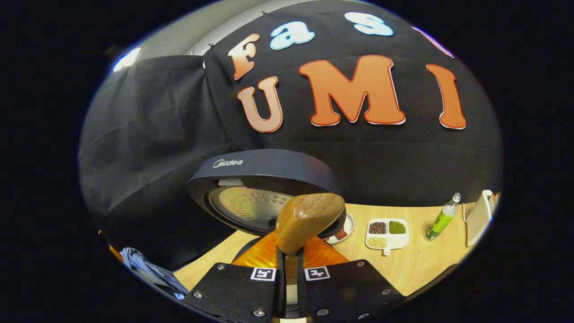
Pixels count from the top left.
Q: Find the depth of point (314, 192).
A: 116 millimetres
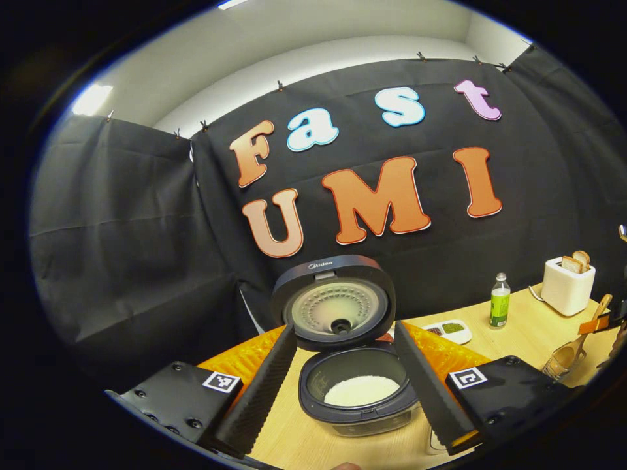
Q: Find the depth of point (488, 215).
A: 572 millimetres
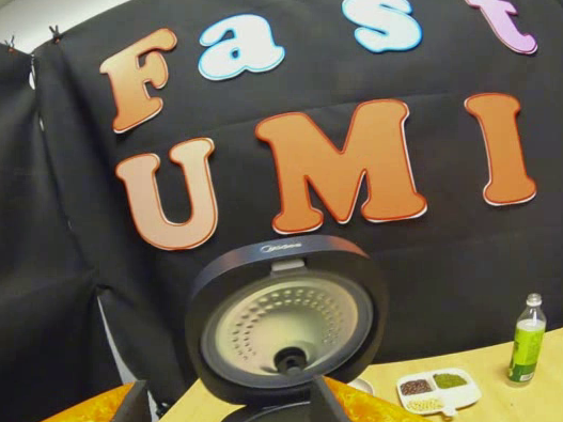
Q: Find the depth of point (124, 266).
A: 973 millimetres
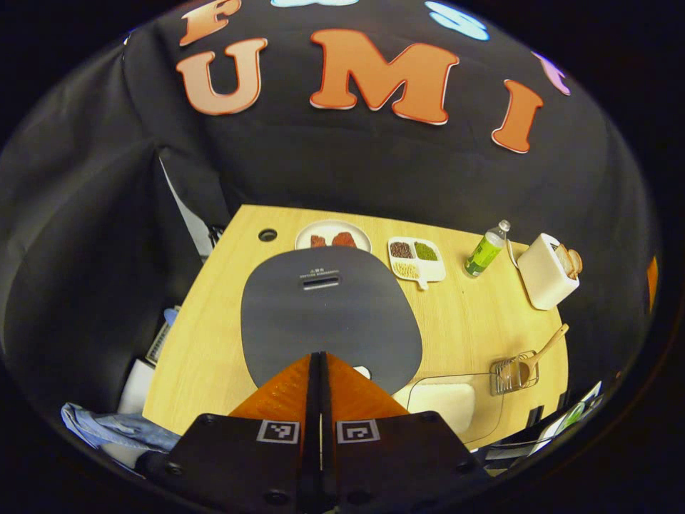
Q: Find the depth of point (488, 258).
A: 506 millimetres
